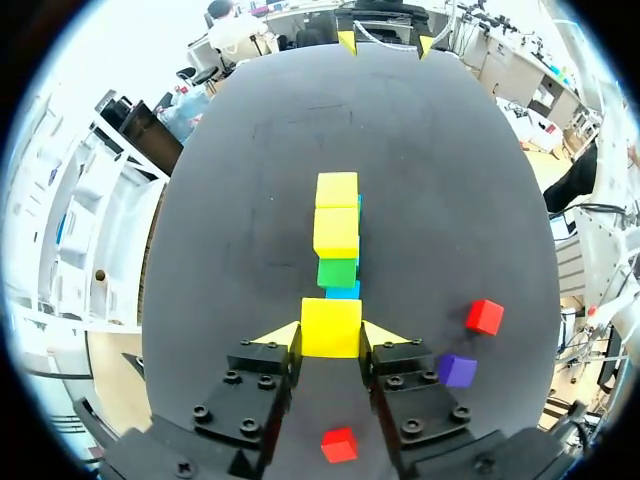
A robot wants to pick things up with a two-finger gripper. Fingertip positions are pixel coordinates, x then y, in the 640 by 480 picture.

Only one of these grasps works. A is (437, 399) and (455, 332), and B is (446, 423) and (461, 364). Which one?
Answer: A

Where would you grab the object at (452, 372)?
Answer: [[443, 394], [461, 339]]

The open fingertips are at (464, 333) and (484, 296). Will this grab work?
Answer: Yes

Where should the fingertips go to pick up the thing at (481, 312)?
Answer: [[479, 281], [483, 350]]

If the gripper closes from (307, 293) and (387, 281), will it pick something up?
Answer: No

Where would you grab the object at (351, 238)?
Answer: [[308, 236], [371, 237]]

